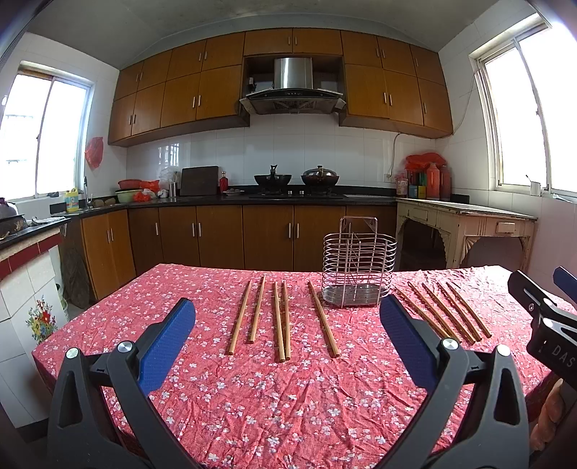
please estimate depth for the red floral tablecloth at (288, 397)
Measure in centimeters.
approximately 20.1 cm
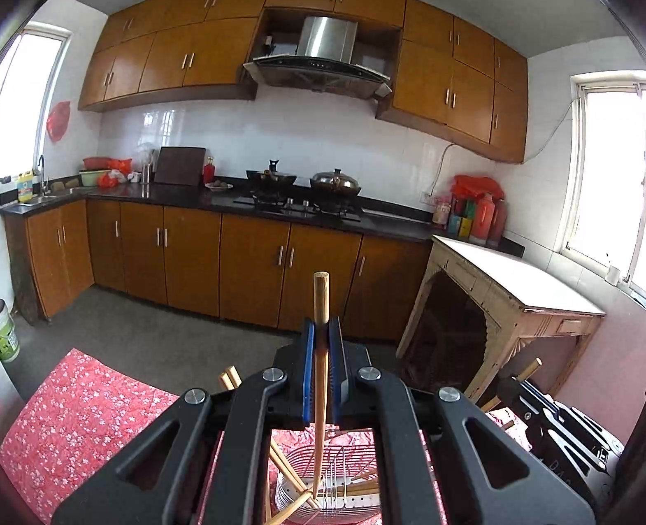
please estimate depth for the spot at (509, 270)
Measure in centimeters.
approximately 88.7 cm
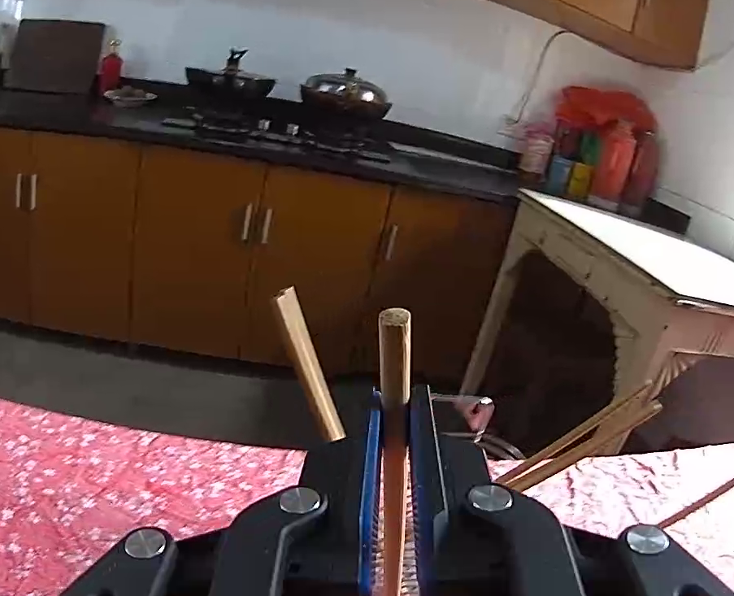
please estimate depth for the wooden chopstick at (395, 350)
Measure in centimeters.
approximately 11.2 cm
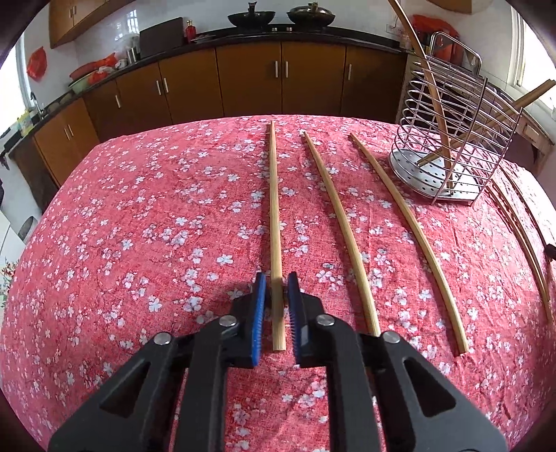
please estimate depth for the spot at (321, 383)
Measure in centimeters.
approximately 8.8 cm
